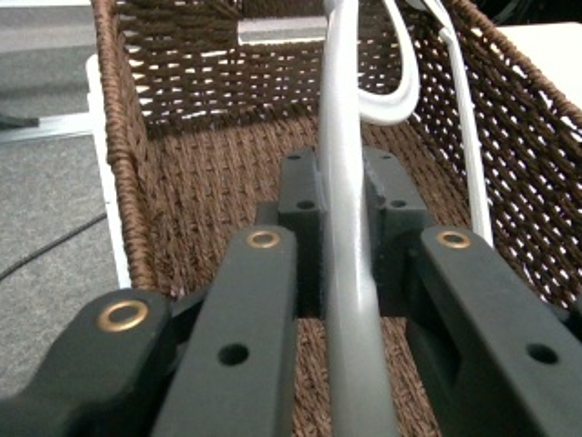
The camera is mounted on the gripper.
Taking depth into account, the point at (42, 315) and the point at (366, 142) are 892 mm apart.
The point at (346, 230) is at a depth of 91 mm.
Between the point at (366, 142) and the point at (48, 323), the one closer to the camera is the point at (366, 142).
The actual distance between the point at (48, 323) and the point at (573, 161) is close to 1023 mm.
